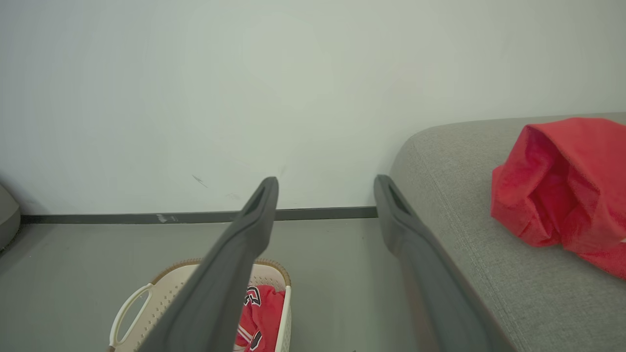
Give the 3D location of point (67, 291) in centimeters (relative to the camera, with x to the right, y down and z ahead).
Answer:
(-68.2, 33.0, 64.4)

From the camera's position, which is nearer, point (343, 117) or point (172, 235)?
point (343, 117)

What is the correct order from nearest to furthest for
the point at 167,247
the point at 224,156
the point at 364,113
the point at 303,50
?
the point at 303,50, the point at 364,113, the point at 224,156, the point at 167,247

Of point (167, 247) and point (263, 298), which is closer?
point (263, 298)

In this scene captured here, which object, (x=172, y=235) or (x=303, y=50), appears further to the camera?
(x=172, y=235)

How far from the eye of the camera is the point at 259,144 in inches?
24.66

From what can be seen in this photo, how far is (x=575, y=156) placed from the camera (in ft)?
0.574

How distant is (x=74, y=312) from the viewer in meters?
0.591

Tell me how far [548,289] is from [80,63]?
0.885 meters

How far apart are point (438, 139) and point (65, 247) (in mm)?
1152

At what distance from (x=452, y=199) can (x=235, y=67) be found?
478 millimetres

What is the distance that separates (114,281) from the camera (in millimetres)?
661

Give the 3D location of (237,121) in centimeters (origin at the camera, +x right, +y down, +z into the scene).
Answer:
(-18.0, -12.7, 59.2)

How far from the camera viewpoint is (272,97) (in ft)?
1.799

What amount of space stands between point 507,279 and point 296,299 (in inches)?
18.05

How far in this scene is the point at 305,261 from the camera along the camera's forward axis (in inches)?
25.78

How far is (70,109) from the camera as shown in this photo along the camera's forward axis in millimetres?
609

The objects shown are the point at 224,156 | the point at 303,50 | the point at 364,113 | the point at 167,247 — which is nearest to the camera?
the point at 303,50

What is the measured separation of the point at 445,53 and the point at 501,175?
0.341 m

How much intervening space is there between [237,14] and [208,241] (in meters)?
0.617

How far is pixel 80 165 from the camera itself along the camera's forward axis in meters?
0.717

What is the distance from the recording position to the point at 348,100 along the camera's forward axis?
0.535 m

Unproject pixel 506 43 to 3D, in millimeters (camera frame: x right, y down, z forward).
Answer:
(365, -242, 438)
